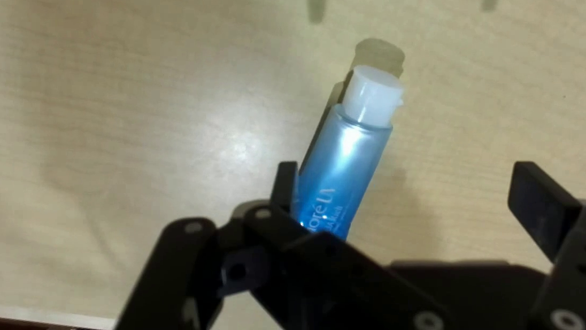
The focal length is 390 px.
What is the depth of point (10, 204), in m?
0.255
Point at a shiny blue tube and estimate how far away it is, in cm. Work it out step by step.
Location: (346, 152)
Edges: (308, 159), (367, 185)
Size in pixels = sqrt((367 - 308)**2 + (185 - 159)**2) = 64 px
Actual size ~ 4.1 cm
Depth = focal length * actual size / size in pixels = 390 * 4.1 / 64 = 25.0 cm
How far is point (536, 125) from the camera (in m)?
0.270
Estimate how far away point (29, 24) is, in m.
0.208
